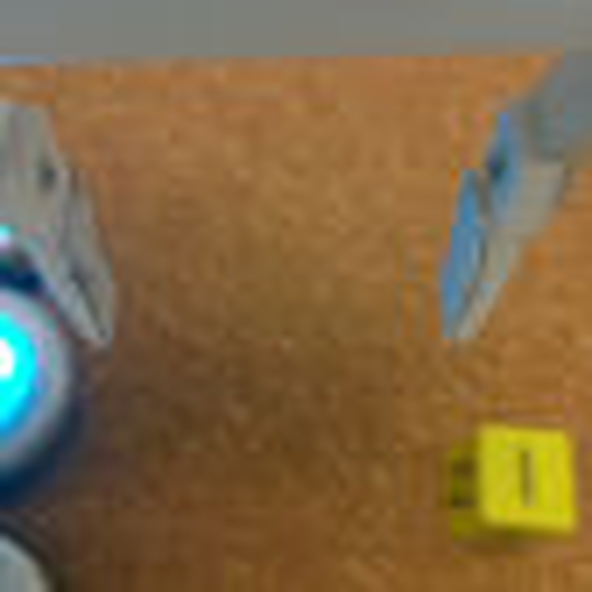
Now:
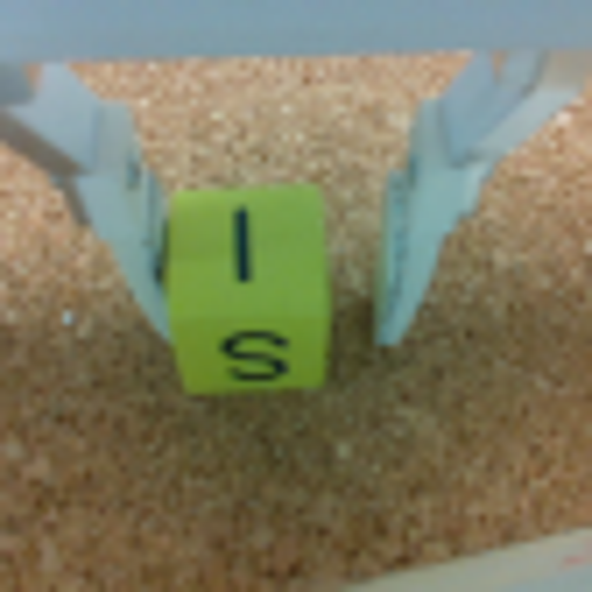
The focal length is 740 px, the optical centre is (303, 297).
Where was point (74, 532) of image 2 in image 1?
out of view
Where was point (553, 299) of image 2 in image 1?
out of view
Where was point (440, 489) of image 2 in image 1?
out of view
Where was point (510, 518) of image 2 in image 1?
out of view
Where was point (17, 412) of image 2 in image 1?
[359, 543]
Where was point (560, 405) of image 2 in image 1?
out of view
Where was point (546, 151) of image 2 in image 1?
out of view
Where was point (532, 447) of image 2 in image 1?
out of view
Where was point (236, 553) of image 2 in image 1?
out of view
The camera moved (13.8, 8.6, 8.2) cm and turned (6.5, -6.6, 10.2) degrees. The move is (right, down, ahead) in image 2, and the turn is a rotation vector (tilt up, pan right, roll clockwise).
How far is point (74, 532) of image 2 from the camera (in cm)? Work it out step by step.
Same point in image 1: out of view, so can't triangulate
Estimated depth ≈ 16.2 cm
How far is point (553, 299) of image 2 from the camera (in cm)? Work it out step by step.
Same point in image 1: out of view, so can't triangulate
Estimated depth ≈ 19.4 cm
